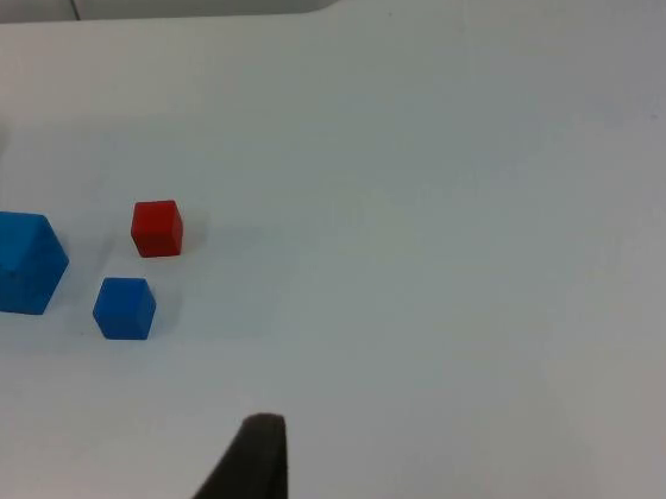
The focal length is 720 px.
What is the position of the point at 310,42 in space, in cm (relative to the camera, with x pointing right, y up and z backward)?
(-2.1, 19.6, -69.3)

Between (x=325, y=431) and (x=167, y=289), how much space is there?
0.516 ft

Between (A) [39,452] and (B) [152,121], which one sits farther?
(B) [152,121]

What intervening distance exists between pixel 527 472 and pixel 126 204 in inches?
13.65

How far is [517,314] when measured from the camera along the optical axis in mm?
474

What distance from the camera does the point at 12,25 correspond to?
0.73 metres

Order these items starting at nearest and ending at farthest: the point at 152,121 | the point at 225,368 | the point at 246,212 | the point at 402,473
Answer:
the point at 402,473
the point at 225,368
the point at 246,212
the point at 152,121

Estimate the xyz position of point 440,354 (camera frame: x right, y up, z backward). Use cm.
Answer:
(6.8, -6.6, -45.6)

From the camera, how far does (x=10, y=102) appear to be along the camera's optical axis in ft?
2.13

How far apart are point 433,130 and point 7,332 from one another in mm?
357

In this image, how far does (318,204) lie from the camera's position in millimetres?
549

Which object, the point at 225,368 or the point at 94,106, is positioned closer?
the point at 225,368

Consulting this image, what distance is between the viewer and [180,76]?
666 millimetres

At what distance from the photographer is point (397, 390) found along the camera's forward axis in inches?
17.33

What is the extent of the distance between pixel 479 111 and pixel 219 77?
0.768 feet

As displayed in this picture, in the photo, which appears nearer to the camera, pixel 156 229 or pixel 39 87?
pixel 156 229

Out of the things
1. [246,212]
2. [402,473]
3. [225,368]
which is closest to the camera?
[402,473]

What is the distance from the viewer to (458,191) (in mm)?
551

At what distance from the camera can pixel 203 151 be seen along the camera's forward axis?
1.956 feet

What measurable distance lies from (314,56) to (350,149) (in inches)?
5.28

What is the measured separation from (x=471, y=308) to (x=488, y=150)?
15.9 cm

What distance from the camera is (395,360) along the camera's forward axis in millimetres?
454

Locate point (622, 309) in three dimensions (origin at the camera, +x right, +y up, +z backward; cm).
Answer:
(18.6, -3.9, -47.3)
